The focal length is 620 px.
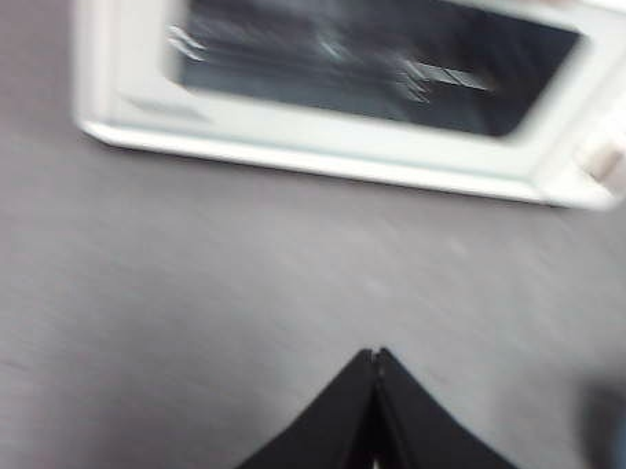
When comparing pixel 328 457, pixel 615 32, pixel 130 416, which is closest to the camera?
pixel 328 457

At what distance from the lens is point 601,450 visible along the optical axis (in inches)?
13.94

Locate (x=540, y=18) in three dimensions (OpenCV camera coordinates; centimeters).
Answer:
(11.8, -11.3, 31.8)

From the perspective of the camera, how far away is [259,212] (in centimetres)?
39.8

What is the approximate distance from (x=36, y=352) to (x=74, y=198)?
0.097m

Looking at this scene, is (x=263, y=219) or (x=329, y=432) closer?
(x=329, y=432)

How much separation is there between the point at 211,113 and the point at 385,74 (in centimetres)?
10.1

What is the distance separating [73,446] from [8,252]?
0.362 feet

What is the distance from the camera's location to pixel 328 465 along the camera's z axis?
0.276ft

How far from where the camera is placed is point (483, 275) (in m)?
0.413

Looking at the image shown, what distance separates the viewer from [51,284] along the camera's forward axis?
333mm

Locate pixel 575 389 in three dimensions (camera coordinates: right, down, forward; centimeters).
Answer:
(16.3, 9.7, 37.5)

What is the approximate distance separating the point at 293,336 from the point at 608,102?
0.767 ft

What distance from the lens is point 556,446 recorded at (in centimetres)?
34.8

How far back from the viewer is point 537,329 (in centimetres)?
39.6

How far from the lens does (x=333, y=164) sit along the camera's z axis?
0.395 metres

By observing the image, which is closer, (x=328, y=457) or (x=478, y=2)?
(x=328, y=457)

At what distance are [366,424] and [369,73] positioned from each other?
10.62 inches

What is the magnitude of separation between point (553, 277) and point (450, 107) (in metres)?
0.152

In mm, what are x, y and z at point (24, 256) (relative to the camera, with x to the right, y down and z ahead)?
(-147, 11, 338)

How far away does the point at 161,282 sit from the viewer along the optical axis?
13.73 inches

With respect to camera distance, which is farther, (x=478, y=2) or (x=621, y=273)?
(x=621, y=273)

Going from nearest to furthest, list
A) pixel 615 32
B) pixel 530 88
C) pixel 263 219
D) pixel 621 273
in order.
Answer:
1. pixel 615 32
2. pixel 530 88
3. pixel 263 219
4. pixel 621 273
